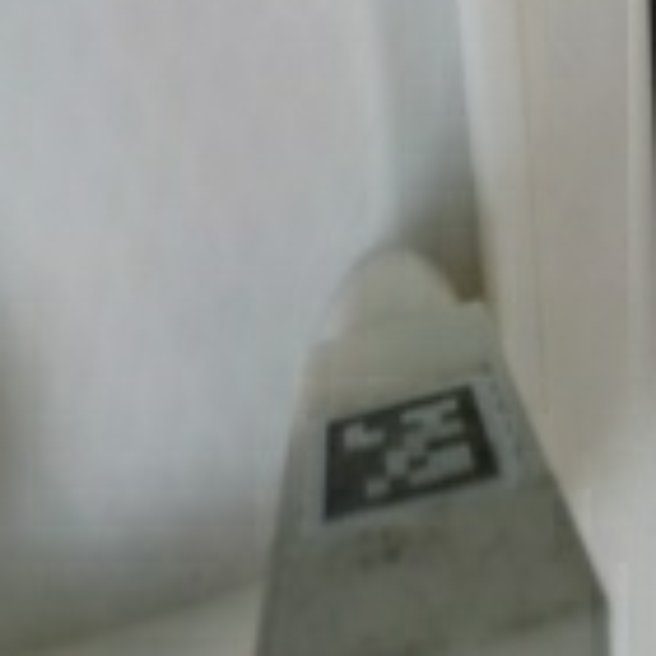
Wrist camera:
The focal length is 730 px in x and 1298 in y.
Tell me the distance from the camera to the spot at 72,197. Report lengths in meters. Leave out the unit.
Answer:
0.150
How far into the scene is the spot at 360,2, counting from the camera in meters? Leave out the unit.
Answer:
0.143
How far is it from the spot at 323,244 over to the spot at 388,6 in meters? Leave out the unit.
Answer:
0.029
